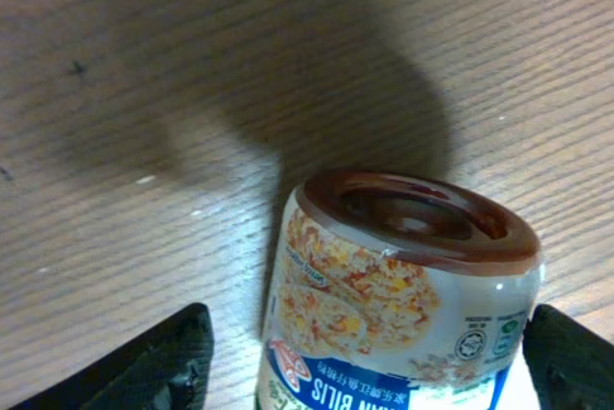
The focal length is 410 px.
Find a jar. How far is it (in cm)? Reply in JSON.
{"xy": [406, 282], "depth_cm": 7.8}
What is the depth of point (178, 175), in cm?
12.7
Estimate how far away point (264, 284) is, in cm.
14.2
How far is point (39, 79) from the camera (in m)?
0.113
